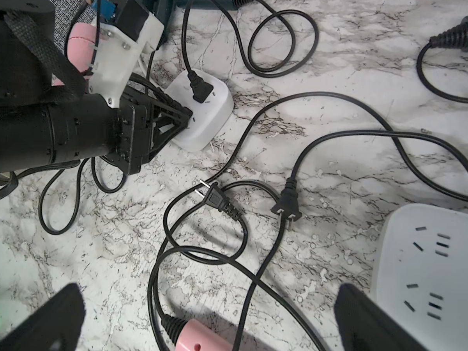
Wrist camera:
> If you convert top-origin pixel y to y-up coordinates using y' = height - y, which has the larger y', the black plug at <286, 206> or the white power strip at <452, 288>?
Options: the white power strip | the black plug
the black plug
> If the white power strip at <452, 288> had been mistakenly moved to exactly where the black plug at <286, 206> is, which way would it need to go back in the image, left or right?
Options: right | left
right
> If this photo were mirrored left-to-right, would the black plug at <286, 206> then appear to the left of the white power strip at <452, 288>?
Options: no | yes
no
